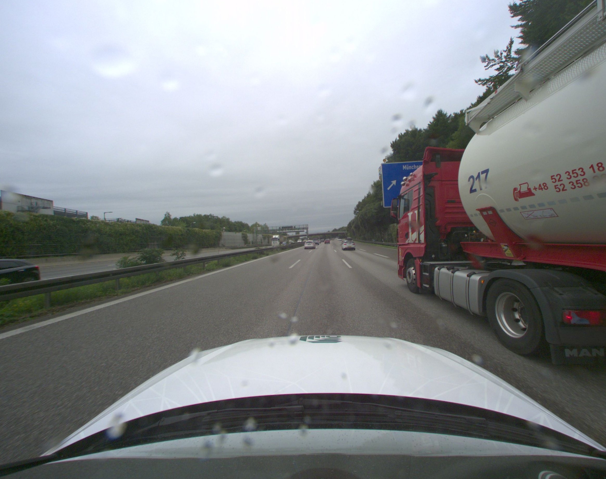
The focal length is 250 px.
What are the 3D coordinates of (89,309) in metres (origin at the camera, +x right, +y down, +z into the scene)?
(-4.95, 1.61, 6.17)

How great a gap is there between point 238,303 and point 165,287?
12.9 ft

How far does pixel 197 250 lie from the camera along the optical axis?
167ft

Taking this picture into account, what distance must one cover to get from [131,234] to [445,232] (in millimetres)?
41526

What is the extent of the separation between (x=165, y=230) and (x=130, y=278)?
128 ft

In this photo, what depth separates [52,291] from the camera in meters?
6.09

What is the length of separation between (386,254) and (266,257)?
11.3 metres

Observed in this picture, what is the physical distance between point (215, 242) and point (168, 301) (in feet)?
193

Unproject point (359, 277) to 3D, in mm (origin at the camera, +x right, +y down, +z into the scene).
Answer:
(2300, 1512, 10077)

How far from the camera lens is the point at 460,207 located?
5.48 metres

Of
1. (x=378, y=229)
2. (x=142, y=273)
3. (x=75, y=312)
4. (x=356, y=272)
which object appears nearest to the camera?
(x=75, y=312)

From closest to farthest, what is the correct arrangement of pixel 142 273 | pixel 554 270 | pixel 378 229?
pixel 554 270 < pixel 142 273 < pixel 378 229

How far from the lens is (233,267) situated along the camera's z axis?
15004 millimetres

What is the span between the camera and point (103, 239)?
3216 cm

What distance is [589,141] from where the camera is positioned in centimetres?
223

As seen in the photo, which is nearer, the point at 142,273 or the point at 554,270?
the point at 554,270

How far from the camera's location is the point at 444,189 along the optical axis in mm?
5439

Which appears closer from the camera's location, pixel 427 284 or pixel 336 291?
pixel 427 284

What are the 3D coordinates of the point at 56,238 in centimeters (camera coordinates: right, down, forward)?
(-2502, -10, 2731)

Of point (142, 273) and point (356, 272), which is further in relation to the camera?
point (356, 272)

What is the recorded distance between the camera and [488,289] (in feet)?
12.2

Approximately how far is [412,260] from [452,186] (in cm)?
223

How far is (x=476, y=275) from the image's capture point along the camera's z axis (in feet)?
13.4
